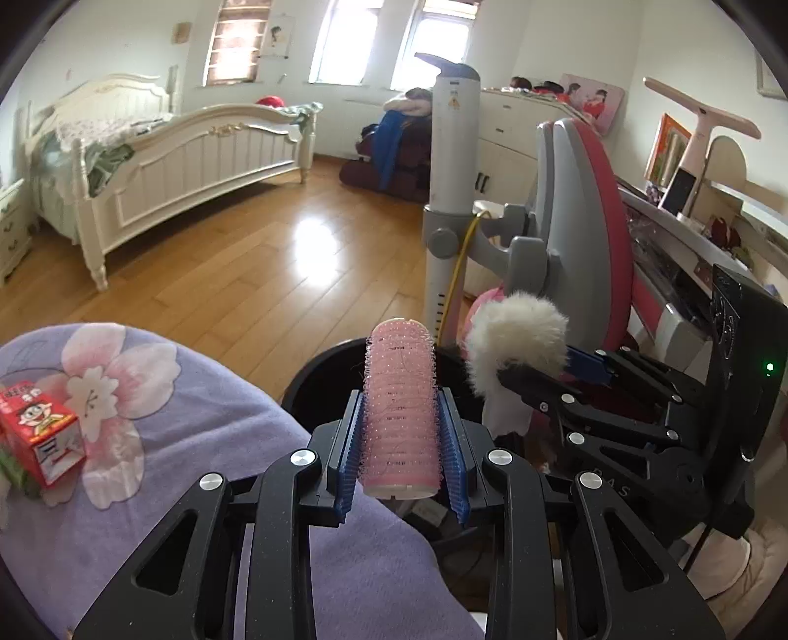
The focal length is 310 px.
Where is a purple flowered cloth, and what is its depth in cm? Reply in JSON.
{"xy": [165, 416], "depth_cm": 14.1}
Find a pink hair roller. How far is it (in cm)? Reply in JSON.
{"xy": [400, 459], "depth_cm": 9.5}
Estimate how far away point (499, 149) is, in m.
1.709
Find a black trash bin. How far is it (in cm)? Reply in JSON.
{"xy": [315, 396], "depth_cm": 34.5}
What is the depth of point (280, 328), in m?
0.987
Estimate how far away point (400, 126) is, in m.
1.937
